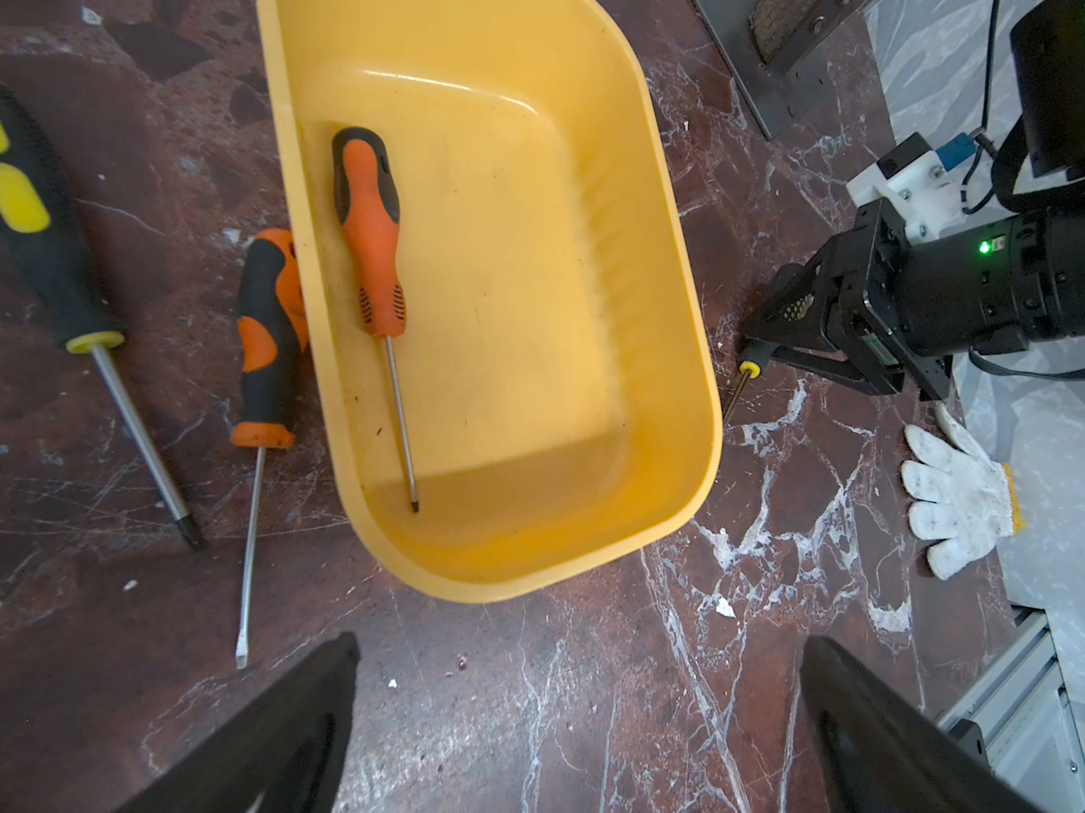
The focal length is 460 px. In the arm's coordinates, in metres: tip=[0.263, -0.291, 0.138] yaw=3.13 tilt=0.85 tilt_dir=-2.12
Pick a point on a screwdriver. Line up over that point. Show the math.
Screwdriver: pixel (42, 224)
Spot straight below the gripper: (478, 611)
Error right in the image ~ -0.134 m
Error up in the image ~ 0.114 m
Image right, in the arm's axes = (cos(yaw), sin(yaw)) = (cos(3.13), sin(3.13)) = (-1.000, 0.012)
Image up, in the arm's axes = (-sin(yaw), cos(yaw)) = (-0.012, -1.000)
Move = error right * image right + error up * image up = -0.134 * (-1.000, 0.012) + 0.114 * (-0.012, -1.000) = (0.133, -0.116) m
New position = tip + move = (0.263, -0.291) + (0.133, -0.116) = (0.396, -0.407) m
Length of the move = sqrt(0.133**2 + (-0.116)**2) = 0.176 m
Lined up to begin with (within 0.02 m)? 0.176 >= 0.02, so no
